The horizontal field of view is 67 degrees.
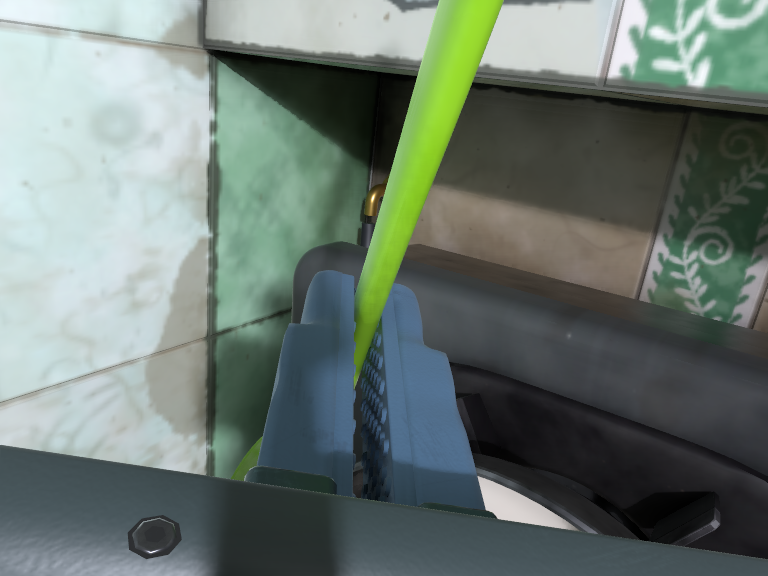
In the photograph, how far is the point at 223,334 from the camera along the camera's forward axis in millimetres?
441

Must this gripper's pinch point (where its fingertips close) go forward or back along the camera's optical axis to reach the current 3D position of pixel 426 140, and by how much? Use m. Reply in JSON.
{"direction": "back", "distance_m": 0.057}

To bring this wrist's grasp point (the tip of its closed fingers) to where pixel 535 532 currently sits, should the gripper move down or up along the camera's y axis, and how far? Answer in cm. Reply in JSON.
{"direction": "down", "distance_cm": 2.3}

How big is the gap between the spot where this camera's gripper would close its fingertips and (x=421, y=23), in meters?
0.17

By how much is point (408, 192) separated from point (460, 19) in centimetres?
3.1

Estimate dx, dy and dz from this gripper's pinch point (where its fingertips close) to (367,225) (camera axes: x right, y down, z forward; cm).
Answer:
(-0.7, -5.9, 33.9)

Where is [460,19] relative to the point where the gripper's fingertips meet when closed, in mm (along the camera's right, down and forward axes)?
(18, -44, -71)

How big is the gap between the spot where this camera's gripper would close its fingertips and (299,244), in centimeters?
33.5

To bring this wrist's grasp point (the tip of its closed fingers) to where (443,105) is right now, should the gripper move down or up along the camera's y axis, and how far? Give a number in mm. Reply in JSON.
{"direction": "up", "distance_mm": 34}

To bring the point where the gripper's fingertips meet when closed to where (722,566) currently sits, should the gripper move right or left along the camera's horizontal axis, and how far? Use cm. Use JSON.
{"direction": "right", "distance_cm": 4.8}

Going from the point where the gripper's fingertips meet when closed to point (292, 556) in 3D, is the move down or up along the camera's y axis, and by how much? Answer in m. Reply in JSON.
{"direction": "down", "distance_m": 0.020}

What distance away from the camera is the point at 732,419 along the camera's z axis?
0.25 meters

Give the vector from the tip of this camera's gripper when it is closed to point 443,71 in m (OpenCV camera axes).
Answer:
(0.016, -0.038, -0.066)

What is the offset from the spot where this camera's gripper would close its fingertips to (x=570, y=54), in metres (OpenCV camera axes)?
(0.080, -0.098, 0.075)

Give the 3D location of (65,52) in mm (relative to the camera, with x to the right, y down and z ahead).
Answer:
(-163, -121, 296)

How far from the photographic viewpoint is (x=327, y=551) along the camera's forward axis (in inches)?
2.28

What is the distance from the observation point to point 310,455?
0.282ft

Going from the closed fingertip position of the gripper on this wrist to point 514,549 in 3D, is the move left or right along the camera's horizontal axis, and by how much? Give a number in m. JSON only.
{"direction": "right", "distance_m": 0.021}
